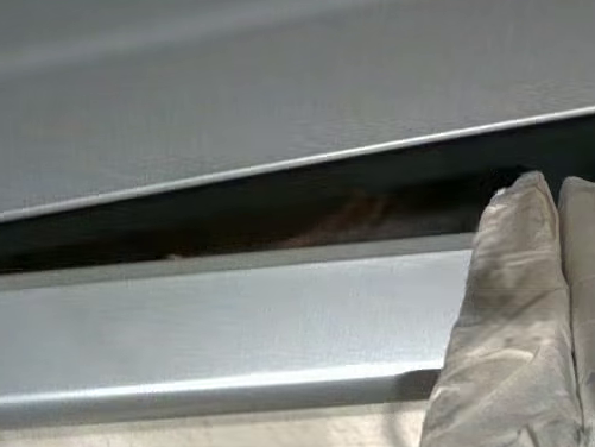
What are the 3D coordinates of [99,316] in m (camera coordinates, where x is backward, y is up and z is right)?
(-0.178, -0.020, -0.041)

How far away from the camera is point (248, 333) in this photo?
0.166 m

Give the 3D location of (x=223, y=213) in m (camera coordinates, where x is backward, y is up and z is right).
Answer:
(-0.189, 0.002, -0.016)

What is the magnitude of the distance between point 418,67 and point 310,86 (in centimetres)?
2.5

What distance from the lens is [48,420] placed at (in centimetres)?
17.9

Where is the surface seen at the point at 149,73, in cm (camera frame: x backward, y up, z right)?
(-19.6, 3.5, -3.3)

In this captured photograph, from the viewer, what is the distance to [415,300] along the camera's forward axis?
157mm

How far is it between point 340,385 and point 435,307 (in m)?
0.025

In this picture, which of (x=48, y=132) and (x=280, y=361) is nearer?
(x=280, y=361)

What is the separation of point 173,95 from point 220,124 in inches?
0.57

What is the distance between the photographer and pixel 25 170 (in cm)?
19.4

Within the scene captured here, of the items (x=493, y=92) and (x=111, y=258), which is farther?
(x=111, y=258)

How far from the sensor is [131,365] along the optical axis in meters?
0.172

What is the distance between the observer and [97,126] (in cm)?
19.3

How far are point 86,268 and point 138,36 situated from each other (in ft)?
0.189

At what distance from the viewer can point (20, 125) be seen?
0.656 ft

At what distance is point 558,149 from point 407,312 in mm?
52

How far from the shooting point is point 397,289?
0.522ft

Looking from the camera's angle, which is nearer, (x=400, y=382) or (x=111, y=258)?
(x=400, y=382)

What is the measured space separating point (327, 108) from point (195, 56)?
3.7cm

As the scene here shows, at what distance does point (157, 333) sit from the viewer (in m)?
0.172
